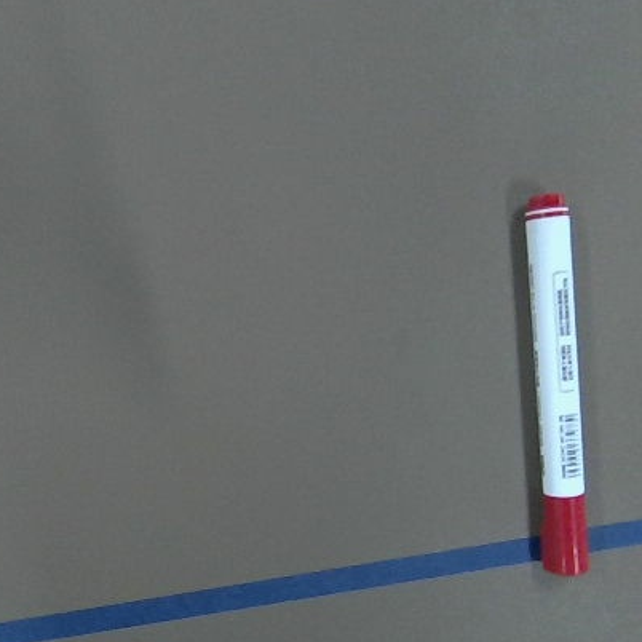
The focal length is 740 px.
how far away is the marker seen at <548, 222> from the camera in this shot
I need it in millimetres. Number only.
278

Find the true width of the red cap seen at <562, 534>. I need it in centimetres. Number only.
1.7

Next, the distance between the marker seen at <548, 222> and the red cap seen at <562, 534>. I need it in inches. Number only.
4.7

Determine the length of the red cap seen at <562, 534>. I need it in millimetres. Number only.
30

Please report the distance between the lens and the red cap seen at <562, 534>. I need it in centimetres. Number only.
29.0

